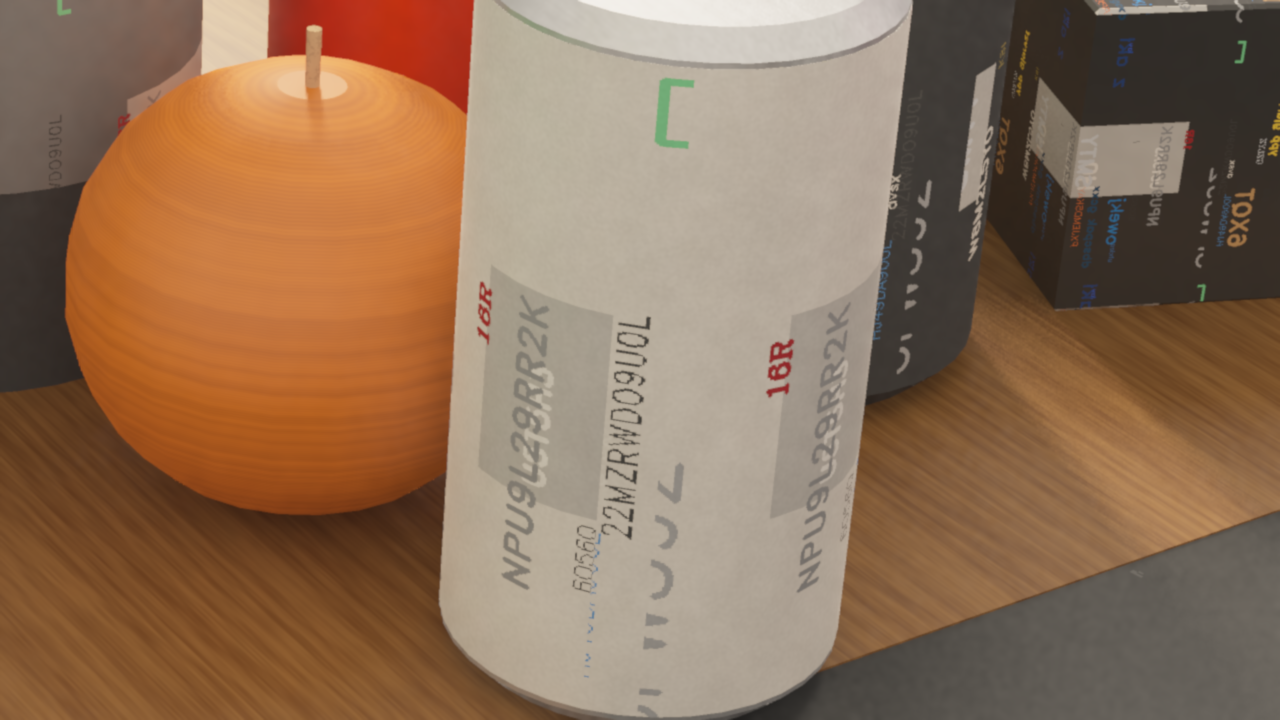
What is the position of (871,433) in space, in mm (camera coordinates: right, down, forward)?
(43, 14, 681)

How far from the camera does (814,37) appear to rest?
1.761 feet

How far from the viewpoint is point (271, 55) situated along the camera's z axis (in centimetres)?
70.8

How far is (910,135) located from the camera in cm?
65.7

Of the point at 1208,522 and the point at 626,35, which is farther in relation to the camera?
the point at 1208,522

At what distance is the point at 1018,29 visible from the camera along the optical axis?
738 mm

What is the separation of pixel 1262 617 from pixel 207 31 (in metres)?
0.296

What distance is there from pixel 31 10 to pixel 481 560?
13.1 cm

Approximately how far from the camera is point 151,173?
60.7cm

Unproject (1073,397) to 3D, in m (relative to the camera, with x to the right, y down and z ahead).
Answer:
(0.082, 0.007, 0.699)

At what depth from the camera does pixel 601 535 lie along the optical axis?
57.0 centimetres

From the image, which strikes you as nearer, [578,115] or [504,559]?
[578,115]

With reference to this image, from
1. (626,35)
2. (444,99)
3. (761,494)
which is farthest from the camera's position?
(444,99)

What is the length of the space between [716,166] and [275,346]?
0.307 feet

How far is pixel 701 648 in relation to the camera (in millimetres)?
580

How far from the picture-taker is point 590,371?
55.8 cm

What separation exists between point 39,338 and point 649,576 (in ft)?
0.491

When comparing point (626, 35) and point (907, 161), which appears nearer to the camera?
point (626, 35)

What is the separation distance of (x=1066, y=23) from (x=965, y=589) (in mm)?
133

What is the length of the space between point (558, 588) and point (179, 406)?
0.242ft

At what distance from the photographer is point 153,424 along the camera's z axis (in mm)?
611

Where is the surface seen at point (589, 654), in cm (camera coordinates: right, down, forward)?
(-0.8, 4.6, 58.1)

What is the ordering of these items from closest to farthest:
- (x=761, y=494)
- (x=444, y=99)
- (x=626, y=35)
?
(x=626, y=35), (x=761, y=494), (x=444, y=99)
